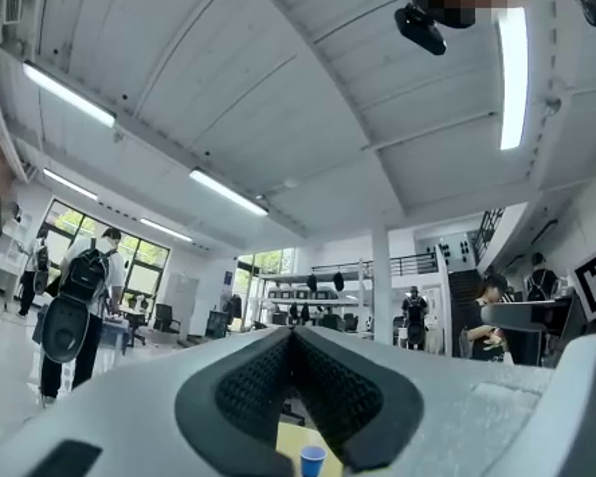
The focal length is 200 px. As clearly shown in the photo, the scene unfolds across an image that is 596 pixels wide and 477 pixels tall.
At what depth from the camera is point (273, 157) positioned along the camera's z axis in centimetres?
234.1

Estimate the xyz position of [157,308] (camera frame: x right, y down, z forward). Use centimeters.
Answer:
(-340.9, 175.7, 428.6)

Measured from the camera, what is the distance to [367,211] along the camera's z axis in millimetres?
3279

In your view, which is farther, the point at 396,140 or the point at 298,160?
the point at 298,160

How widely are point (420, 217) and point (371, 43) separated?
98.64 inches

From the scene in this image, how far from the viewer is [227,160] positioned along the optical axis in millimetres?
2444

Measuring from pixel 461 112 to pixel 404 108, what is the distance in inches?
22.55

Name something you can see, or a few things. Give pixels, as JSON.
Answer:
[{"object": "blue cup", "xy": [310, 461]}]

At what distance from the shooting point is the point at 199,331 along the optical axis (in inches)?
213.45

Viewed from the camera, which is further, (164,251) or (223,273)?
(223,273)

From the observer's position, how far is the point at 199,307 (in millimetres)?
5521

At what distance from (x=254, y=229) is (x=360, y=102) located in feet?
10.987

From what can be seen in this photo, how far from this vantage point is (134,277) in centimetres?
461.2

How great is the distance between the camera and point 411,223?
9.641 ft

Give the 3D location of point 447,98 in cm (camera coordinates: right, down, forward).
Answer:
(133.9, -121.4, 132.7)

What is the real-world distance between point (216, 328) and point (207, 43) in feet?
21.392

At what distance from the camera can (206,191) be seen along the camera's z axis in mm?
3143

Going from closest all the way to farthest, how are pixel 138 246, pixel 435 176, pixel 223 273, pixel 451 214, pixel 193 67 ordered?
pixel 193 67, pixel 435 176, pixel 451 214, pixel 138 246, pixel 223 273
